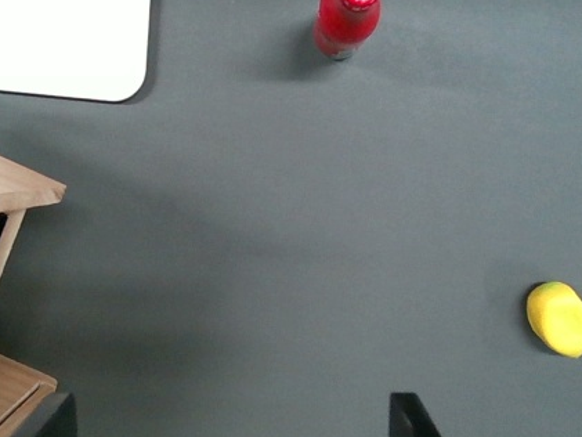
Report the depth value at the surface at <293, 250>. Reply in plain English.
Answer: Its depth is about 59.1cm.
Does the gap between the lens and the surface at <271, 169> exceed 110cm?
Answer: no
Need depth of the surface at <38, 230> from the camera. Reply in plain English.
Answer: Close to 58.3cm.
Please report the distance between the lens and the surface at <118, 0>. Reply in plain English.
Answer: Depth: 54.8cm.
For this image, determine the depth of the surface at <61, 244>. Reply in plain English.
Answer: About 58.6cm.
